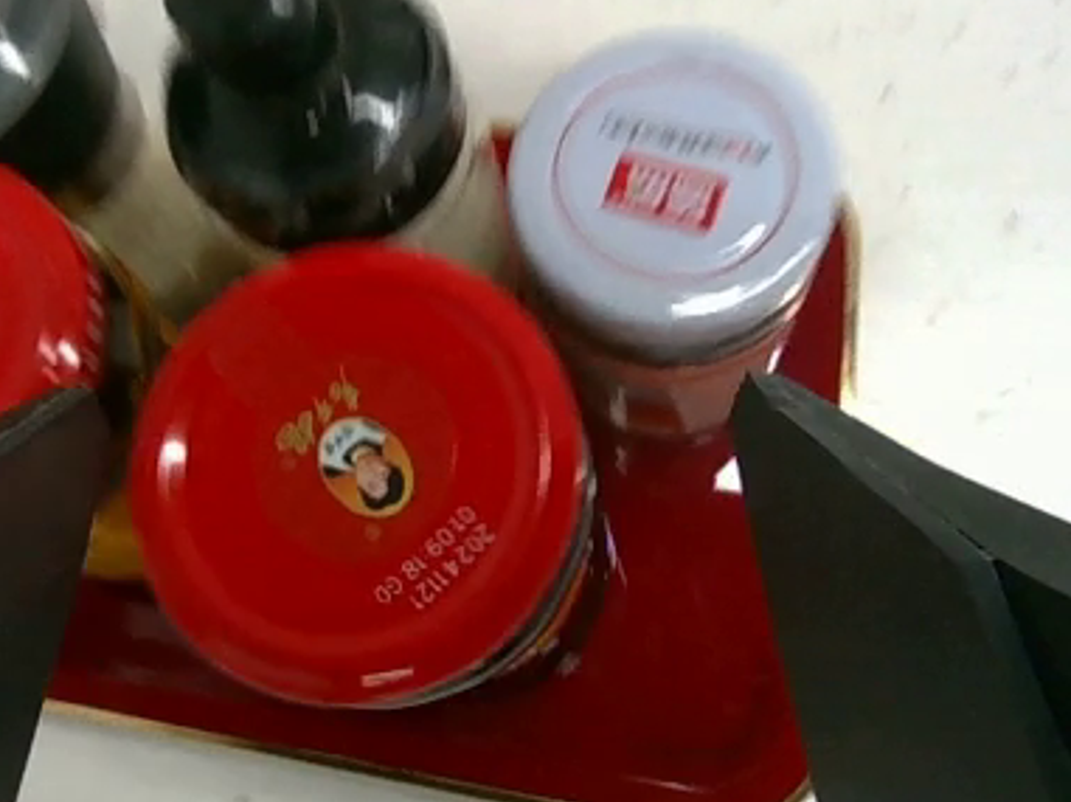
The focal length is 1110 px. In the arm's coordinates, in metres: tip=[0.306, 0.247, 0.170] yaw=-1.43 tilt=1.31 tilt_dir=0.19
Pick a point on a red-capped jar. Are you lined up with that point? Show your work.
Red-capped jar: pixel (364, 474)
Where the gripper would land, going straight down: (443, 444)
Offset right in the picture ≈ -0.013 m
Offset up in the picture ≈ -0.003 m
Picture right, in the arm's axes = (cos(yaw), sin(yaw)) = (cos(-1.43), sin(-1.43)) = (0.140, -0.990)
Picture up, in the arm's axes = (-sin(yaw), cos(yaw)) = (0.990, 0.140)
Move = offset right × picture right + offset up × picture up = -0.013 × (0.140, -0.990) + (-0.003) × (0.990, 0.140) = (-0.005, 0.012) m
Goal = tip + move = (0.306, 0.247) + (-0.005, 0.012) = (0.301, 0.259) m
Distance to move = √((-0.005)² + 0.012²) = 0.013 m
Lined up (within 0.02 m)? 0.013 < 0.02, so yes
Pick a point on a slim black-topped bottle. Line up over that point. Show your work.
Slim black-topped bottle: pixel (302, 85)
Where the gripper would land, going straight down: (443, 444)
Offset right in the picture ≈ -0.026 m
Offset up in the picture ≈ 0.067 m
Picture right, in the arm's axes = (cos(yaw), sin(yaw)) = (cos(-1.43), sin(-1.43)) = (0.140, -0.990)
Picture up, in the arm's axes = (-sin(yaw), cos(yaw)) = (0.990, 0.140)
Move = offset right × picture right + offset up × picture up = -0.026 × (0.140, -0.990) + 0.067 × (0.990, 0.140) = (0.063, 0.035) m
Goal = tip + move = (0.306, 0.247) + (0.063, 0.035) = (0.369, 0.282) m
Distance to move = √(0.063² + 0.035²) = 0.072 m
Lined up before moving (within 0.02 m)? 0.072 ≥ 0.02, so no
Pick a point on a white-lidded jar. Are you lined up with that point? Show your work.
White-lidded jar: pixel (673, 184)
Where the gripper would land, going straight down: (443, 444)
Offset right in the picture ≈ 0.038 m
Offset up in the picture ≈ 0.055 m
Picture right, in the arm's axes = (cos(yaw), sin(yaw)) = (cos(-1.43), sin(-1.43)) = (0.140, -0.990)
Picture up, in the arm's axes = (-sin(yaw), cos(yaw)) = (0.990, 0.140)
Move = offset right × picture right + offset up × picture up = 0.038 × (0.140, -0.990) + 0.055 × (0.990, 0.140) = (0.060, -0.030) m
Goal = tip + move = (0.306, 0.247) + (0.060, -0.030) = (0.366, 0.217) m
Distance to move = √(0.060² + (-0.030)²) = 0.067 m
Lined up (within 0.02 m)? 0.067 ≥ 0.02, so no
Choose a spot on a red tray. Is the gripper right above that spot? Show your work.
Red tray: pixel (687, 718)
Where the gripper would land, going straight down: (443, 444)
Offset right in the picture ≈ 0.033 m
Offset up in the picture ≈ -0.034 m
Picture right, in the arm's axes = (cos(yaw), sin(yaw)) = (cos(-1.43), sin(-1.43)) = (0.140, -0.990)
Picture up, in the arm's axes = (-sin(yaw), cos(yaw)) = (0.990, 0.140)
Move = offset right × picture right + offset up × picture up = 0.033 × (0.140, -0.990) + (-0.034) × (0.990, 0.140) = (-0.029, -0.037) m
Goal = tip + move = (0.306, 0.247) + (-0.029, -0.037) = (0.277, 0.210) m
Distance to move = √((-0.029)² + (-0.037)²) = 0.047 m
Lined up (within 0.02 m)? 0.047 ≥ 0.02, so no
